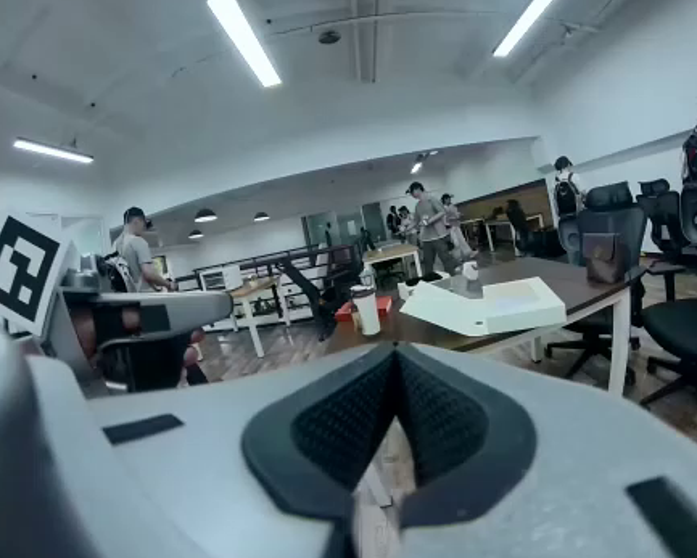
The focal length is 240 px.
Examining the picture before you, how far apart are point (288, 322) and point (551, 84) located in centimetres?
537.5

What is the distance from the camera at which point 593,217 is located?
107.2 cm

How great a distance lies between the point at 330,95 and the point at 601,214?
3.608 m

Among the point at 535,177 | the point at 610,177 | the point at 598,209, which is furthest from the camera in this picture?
the point at 535,177

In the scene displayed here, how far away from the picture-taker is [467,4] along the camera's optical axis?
4.339ft

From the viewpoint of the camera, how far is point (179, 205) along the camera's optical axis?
350.3 cm

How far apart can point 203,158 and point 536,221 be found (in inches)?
231.48

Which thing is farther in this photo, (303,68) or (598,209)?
(303,68)

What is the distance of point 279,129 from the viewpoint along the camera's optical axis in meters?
3.109

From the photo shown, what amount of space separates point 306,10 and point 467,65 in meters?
2.508

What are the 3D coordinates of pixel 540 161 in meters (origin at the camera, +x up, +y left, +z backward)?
(1.834, -3.148, -2.882)

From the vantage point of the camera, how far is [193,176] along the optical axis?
11.022 ft

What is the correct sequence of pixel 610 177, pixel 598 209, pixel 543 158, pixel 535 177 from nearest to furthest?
pixel 598 209 → pixel 610 177 → pixel 543 158 → pixel 535 177

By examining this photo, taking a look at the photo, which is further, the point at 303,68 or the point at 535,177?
the point at 535,177

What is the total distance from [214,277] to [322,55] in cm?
310.2

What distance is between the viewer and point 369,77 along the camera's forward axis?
2763 mm

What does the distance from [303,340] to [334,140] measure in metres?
2.703

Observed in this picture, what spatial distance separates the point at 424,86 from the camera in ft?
9.140

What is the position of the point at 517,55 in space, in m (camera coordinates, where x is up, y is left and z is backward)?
(3.157, -2.361, -1.972)

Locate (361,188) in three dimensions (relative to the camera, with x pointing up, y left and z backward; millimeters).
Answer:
(1842, -231, -4740)

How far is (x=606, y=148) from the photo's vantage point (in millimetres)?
1674

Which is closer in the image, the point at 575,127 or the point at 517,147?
the point at 575,127

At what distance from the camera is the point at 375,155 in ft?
10.163
